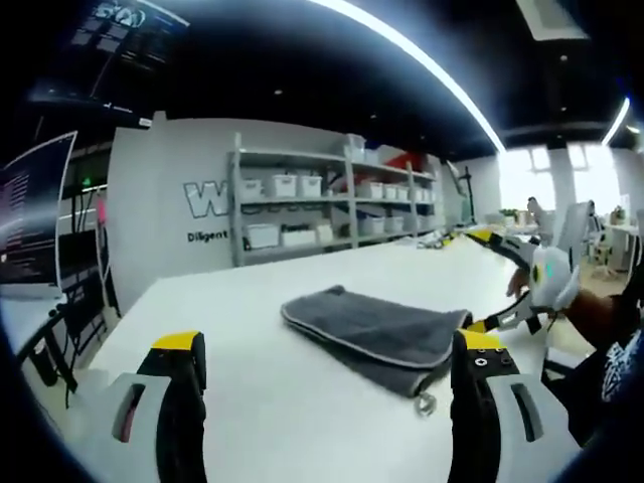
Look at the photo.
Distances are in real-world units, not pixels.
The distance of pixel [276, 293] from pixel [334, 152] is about 124.1 inches.
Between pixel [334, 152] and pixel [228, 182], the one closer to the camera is pixel [228, 182].
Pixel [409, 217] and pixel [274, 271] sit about 136.2 inches from each other.
